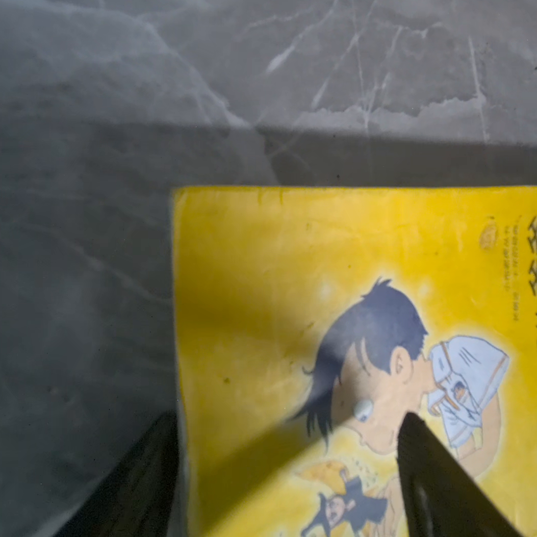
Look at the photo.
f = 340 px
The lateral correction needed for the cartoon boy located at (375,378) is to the right.
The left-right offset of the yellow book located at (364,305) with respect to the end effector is 2 centimetres right.
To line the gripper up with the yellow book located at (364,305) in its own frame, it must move 3 centimetres up.
